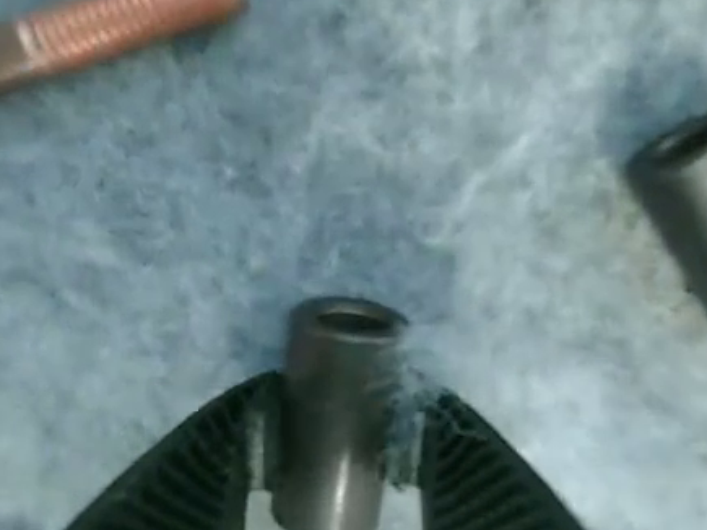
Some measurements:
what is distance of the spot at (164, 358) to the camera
11.7 cm
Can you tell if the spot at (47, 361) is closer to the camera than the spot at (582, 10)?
no
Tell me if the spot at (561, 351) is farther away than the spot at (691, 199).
yes
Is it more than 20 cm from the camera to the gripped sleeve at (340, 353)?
no
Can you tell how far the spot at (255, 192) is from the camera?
10.7 cm
